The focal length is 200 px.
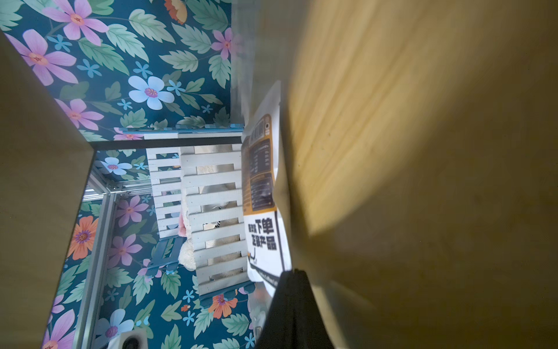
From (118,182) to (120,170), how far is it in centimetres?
6.5

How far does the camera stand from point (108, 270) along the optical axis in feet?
1.875

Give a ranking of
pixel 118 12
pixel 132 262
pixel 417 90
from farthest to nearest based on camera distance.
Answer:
pixel 132 262
pixel 118 12
pixel 417 90

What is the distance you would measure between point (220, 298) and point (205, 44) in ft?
2.130

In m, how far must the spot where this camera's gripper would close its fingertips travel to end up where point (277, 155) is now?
0.063

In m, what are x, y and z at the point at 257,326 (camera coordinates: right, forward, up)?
(-0.058, 0.372, -0.278)

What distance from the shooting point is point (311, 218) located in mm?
103

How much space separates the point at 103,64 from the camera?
39.1 centimetres

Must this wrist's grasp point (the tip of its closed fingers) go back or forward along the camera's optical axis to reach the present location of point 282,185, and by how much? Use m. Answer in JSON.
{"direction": "forward", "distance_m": 0.022}

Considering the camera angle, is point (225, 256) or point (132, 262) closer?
point (225, 256)

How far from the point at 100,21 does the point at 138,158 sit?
1.190 feet

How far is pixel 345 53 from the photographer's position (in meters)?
0.062

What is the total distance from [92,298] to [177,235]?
24.6 cm

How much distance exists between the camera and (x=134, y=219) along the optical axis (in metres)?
0.656

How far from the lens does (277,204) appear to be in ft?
0.363

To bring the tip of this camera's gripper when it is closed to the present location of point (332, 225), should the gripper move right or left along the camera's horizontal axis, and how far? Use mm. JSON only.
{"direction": "right", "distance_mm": 18}

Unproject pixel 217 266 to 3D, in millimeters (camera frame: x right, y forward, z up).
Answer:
(-128, 355, -164)

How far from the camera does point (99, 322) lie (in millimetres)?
514

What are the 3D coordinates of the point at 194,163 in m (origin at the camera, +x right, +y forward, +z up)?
(-0.145, 0.303, 0.011)

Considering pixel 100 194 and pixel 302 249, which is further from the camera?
pixel 100 194

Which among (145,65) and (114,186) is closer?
(145,65)

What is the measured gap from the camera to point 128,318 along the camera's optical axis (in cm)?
53.1

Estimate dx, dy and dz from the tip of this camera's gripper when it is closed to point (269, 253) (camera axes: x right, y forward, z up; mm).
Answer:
(-12, 22, 4)

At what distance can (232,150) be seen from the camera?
32.1 centimetres

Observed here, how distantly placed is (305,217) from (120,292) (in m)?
0.724

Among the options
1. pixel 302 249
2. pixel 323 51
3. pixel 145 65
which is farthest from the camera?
pixel 145 65

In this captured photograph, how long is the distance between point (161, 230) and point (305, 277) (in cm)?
59.9
